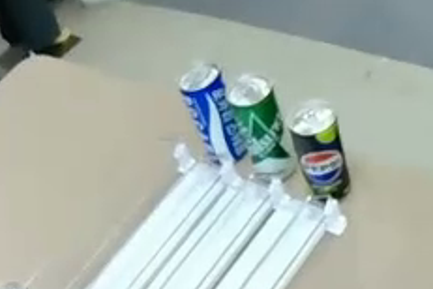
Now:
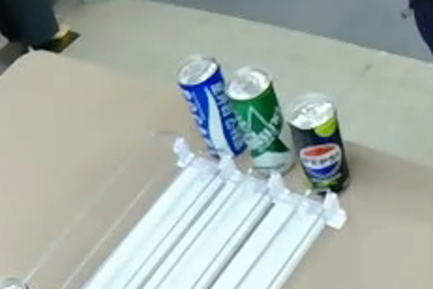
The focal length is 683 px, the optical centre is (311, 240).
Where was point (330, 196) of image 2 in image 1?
[331, 202]
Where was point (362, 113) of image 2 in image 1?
[363, 120]
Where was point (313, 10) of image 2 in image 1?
[315, 15]
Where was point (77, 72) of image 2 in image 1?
[78, 77]
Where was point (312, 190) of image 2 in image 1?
[312, 196]
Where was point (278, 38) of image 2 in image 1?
[279, 43]
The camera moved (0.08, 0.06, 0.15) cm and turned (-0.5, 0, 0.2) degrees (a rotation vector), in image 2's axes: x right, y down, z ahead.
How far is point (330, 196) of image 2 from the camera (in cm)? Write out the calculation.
Same point in image 1: (331, 202)
Lens distortion: small
Corrected for the turn = (331, 202) rotated by (0.5, 0, -0.2) degrees = (331, 196)
Shift in x = 331 − 330 = 1 px, too small to triangulate
Estimated depth ≈ 74.6 cm
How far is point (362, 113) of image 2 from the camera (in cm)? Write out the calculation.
Same point in image 1: (363, 120)
Lens distortion: small
Corrected for the turn = (363, 120) rotated by (0.5, 0, -0.2) degrees = (363, 114)
Shift in x = 363 − 362 = 1 px, too small to triangulate
Estimated depth ≈ 206.9 cm
